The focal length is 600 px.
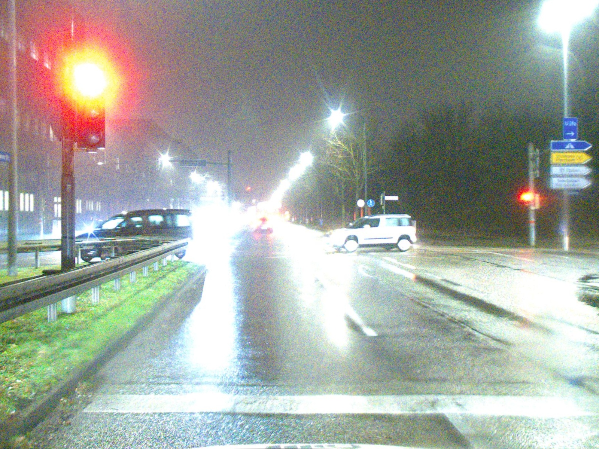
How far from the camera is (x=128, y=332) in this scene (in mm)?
7468

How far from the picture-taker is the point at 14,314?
17.3ft

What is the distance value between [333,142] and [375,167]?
683 cm

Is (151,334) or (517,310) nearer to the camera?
(151,334)

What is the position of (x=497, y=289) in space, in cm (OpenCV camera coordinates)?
(443, 140, 1368)

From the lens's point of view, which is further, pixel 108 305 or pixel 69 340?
pixel 108 305

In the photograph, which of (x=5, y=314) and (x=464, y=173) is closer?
(x=5, y=314)

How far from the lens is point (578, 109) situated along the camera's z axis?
86.3 ft

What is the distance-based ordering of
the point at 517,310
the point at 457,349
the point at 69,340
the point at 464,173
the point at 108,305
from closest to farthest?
the point at 69,340 → the point at 457,349 → the point at 108,305 → the point at 517,310 → the point at 464,173

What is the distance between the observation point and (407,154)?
75.2 meters

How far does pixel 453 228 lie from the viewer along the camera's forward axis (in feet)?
177

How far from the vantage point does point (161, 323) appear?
901 centimetres

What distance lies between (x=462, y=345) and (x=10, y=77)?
1070cm

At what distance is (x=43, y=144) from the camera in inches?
2553

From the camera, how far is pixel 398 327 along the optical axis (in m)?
8.95

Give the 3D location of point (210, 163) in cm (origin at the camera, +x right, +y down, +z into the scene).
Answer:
(-663, -435, 4499)

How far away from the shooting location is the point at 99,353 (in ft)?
20.6

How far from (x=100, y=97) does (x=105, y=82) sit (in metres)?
0.21

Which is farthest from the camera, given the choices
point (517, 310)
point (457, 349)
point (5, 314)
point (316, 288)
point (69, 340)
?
point (316, 288)

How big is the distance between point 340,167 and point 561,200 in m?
19.3

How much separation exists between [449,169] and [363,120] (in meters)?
13.2

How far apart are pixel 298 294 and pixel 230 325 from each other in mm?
3852

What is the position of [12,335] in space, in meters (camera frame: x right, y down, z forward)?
(-3.15, 1.16, 6.54)
